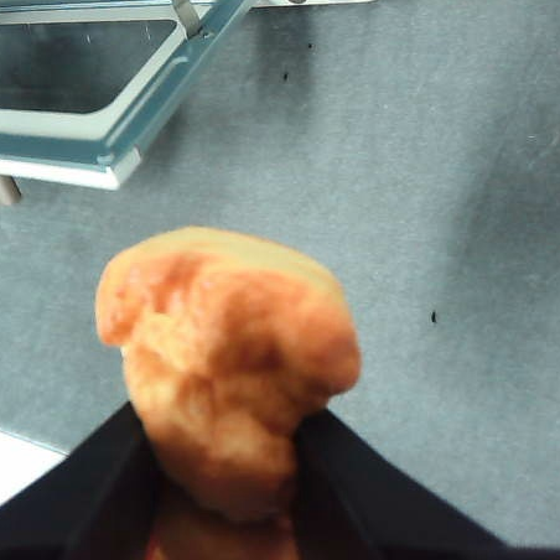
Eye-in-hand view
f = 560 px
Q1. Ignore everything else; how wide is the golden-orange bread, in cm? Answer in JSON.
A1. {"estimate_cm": 4.0}

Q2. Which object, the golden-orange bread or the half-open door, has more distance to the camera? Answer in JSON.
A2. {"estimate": "half-open door"}

